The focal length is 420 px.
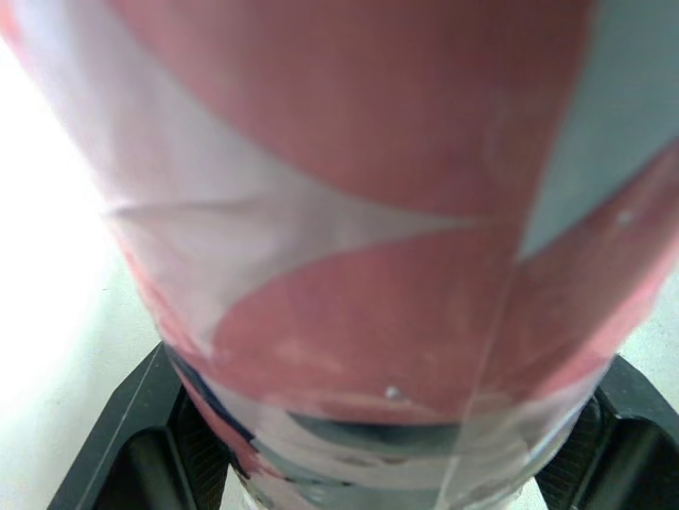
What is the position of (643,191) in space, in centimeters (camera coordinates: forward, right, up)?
(8.1, 5.9, 1.2)

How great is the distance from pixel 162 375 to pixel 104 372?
0.201ft

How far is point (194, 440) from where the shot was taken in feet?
0.220

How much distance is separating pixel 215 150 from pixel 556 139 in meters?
0.043

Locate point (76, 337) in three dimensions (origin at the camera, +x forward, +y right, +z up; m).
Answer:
(0.121, -0.077, -0.024)

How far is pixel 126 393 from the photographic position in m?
0.066

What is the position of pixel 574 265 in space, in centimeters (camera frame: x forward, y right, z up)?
(6.0, 3.4, -0.1)

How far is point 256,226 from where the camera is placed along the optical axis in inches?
2.01

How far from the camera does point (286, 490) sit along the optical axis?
0.210 ft

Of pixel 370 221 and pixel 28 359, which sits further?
pixel 28 359

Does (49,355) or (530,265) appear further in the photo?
(49,355)

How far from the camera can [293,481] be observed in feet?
0.204

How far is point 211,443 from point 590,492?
6.2 cm

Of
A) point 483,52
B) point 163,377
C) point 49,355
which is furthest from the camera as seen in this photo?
point 49,355

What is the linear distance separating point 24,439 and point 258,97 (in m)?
0.123

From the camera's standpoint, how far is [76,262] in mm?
129

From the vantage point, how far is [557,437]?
0.214 ft

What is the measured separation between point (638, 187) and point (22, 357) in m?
0.161

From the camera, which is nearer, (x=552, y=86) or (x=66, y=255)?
(x=552, y=86)

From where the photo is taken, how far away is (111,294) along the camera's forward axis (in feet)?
0.406

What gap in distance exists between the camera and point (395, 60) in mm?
45

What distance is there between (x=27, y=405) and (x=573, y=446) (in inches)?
5.38

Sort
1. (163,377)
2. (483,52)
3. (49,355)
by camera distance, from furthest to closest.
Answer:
1. (49,355)
2. (163,377)
3. (483,52)
